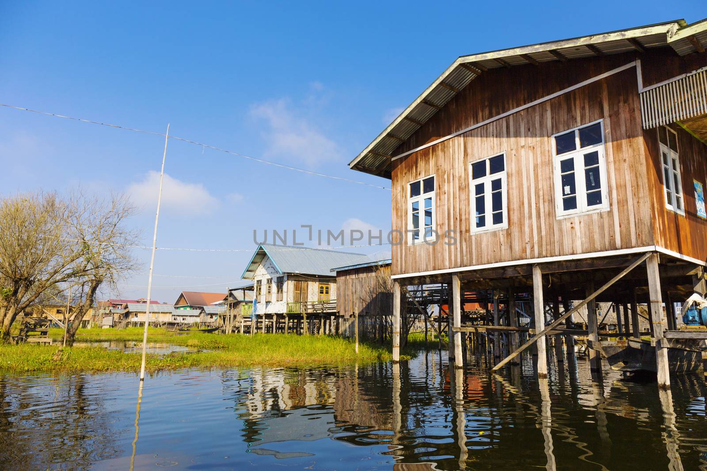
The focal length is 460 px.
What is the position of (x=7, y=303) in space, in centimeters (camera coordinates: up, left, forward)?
(-398, 2038, 2717)

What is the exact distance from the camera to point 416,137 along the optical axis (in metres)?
17.3

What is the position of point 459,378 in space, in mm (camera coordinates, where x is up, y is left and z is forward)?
(-4314, -3199, 13953)

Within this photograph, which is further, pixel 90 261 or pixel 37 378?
pixel 90 261

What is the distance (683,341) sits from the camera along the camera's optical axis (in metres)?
12.1

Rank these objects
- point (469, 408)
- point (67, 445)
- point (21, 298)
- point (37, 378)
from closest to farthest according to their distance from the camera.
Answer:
point (67, 445)
point (469, 408)
point (37, 378)
point (21, 298)

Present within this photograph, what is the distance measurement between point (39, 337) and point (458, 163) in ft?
87.7

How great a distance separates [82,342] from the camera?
114ft

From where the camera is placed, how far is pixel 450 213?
15531 millimetres

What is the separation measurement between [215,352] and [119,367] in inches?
242

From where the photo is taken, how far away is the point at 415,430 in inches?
295

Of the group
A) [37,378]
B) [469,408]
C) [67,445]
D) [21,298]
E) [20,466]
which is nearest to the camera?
[20,466]

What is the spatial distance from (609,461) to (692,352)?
1161cm

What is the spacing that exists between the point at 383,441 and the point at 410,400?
3.74 meters

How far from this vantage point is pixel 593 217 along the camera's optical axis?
11.8 metres

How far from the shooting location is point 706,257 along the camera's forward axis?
13.2 metres

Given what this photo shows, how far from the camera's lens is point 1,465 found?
18.1ft

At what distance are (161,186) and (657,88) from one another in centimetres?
1326

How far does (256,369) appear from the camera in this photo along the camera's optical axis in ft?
57.3

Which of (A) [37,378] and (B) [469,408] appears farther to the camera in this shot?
(A) [37,378]

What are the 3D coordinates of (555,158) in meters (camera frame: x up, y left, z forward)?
(2.14, -5.61, 12.84)

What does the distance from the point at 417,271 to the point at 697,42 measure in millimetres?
9982

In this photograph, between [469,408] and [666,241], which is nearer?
[469,408]
